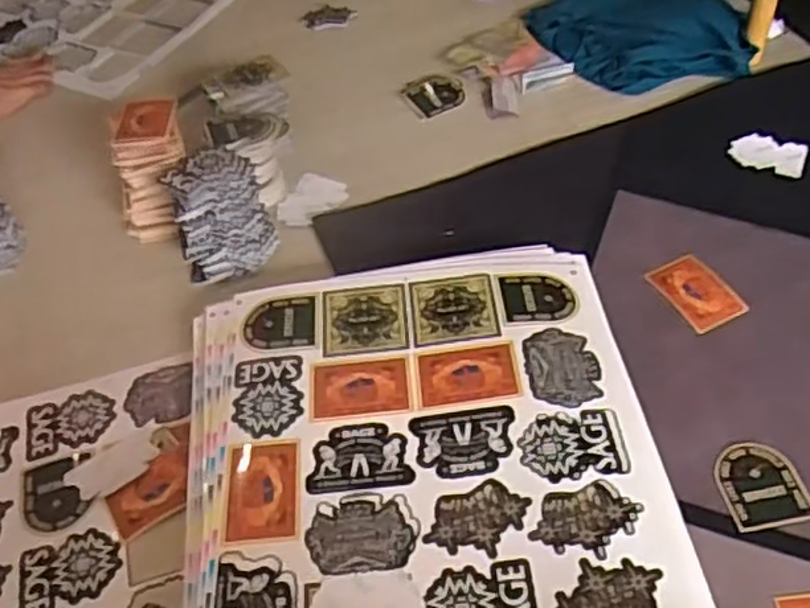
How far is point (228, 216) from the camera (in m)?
0.736
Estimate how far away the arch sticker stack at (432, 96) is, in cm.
95.9
